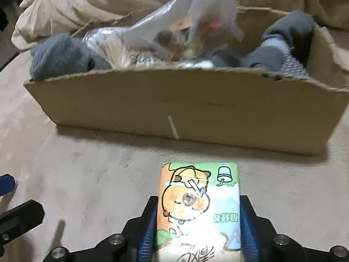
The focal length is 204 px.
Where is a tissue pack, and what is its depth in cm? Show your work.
Pixel: (198, 219)
Endpoints: (156, 218), (240, 218)
Apparent span = 240 - 156 = 84 px
Actual span ~ 4.3 cm
Distance = focal length * actual span / apparent span = 204 * 4.3 / 84 = 10.4 cm
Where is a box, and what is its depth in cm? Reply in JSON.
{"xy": [188, 109], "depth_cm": 12.5}
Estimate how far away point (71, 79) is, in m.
0.115
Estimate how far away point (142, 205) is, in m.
0.134
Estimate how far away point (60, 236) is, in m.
0.123
